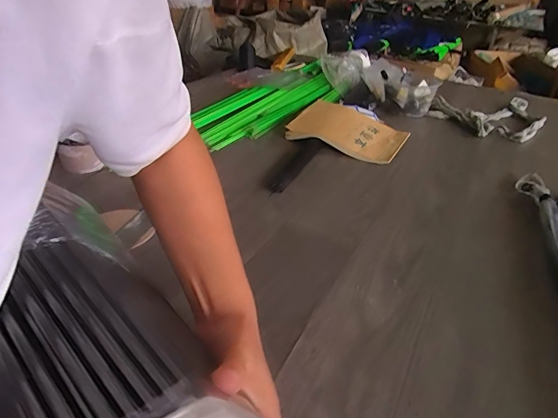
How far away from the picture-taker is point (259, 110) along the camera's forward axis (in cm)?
102.5

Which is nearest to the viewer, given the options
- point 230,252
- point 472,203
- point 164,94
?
point 164,94

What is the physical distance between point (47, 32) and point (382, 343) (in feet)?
1.387

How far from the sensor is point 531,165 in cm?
82.7

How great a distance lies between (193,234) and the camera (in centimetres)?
36.9

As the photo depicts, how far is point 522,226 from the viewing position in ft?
2.088

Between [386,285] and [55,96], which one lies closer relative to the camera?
[55,96]

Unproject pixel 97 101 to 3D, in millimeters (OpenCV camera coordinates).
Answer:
(-112, -67, 254)

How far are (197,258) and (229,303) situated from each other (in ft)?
0.173

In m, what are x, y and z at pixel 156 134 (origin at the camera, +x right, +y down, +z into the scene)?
(-0.099, -0.060, 0.328)

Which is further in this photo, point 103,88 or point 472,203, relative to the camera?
point 472,203

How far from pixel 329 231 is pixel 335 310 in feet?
0.586

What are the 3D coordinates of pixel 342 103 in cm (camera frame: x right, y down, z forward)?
(16.6, -27.5, 101.2)

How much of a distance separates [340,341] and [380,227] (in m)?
0.273

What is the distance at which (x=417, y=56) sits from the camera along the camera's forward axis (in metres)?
2.474

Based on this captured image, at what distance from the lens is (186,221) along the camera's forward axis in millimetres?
372

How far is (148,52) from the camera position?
0.854 ft

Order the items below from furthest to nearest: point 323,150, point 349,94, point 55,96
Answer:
point 349,94, point 323,150, point 55,96

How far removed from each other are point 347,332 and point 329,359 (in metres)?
0.048

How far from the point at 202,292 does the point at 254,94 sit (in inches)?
35.25

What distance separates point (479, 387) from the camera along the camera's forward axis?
40.1cm

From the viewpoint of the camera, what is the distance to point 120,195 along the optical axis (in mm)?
780
